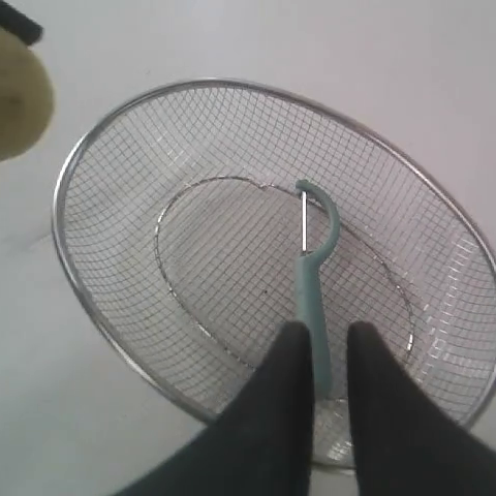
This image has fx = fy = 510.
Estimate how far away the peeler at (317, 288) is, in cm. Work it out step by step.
Actual span ≈ 15.7 cm
Edges: (316, 399), (318, 187)
Span in the image = √((318 − 316)² + (399 − 187)²) = 212 px
Depth = focal length × actual span ÷ span in the image = 510 × 15.7 ÷ 212 = 37.8 cm
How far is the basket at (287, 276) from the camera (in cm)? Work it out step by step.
Actual span ≈ 30.9 cm
Edges: (87, 133), (479, 414)
Span in the image = √((479 − 87)² + (414 − 133)²) = 482 px
Depth = focal length × actual span ÷ span in the image = 510 × 30.9 ÷ 482 = 32.7 cm
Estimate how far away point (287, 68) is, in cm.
46.5
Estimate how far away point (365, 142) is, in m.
0.369
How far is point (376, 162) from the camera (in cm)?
37.0
